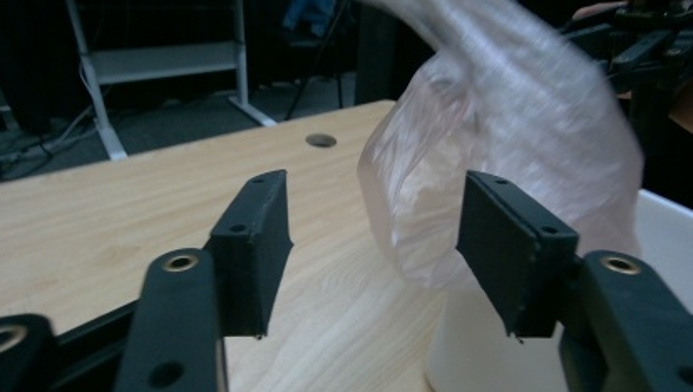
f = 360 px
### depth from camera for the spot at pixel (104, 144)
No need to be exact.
1.7m.

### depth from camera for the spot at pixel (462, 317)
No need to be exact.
0.2m.

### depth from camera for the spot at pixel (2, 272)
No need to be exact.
0.3m.

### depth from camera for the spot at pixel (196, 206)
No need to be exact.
0.4m.

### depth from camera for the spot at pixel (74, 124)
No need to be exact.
1.8m.

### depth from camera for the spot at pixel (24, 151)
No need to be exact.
1.7m.

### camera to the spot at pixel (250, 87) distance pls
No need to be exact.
2.4m.

